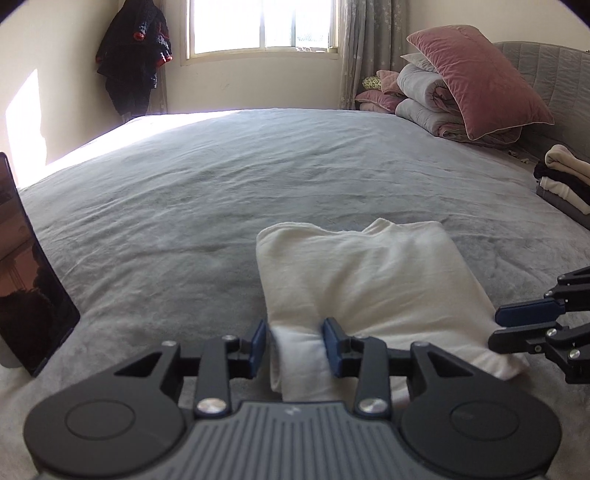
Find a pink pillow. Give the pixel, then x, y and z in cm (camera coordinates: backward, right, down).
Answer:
[479,77], at (-66.0, 67.9, -66.6)

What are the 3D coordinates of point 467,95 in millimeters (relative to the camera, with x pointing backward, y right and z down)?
(-717, 630, -599)

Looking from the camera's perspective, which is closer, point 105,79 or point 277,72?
point 105,79

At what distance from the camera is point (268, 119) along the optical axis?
967 mm

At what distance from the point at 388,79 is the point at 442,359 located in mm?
2034

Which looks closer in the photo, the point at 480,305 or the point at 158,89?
the point at 480,305

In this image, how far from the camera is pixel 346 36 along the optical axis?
1708mm

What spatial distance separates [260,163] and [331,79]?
7.224ft

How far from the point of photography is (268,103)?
2168 millimetres

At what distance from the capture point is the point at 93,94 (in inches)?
54.97

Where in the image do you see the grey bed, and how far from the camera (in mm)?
(221, 184), 381 mm

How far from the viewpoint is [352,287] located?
0.176 meters

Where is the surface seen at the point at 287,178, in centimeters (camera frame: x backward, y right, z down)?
(-39.9, -0.8, -12.2)

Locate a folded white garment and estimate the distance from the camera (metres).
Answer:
(368, 280), 0.178 metres

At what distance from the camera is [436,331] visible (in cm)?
15.2

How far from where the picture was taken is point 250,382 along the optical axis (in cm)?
13.7

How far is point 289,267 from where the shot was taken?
182 millimetres

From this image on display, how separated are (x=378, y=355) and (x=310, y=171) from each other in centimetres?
38.5

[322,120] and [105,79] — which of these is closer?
[322,120]

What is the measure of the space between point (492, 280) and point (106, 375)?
28.9 cm
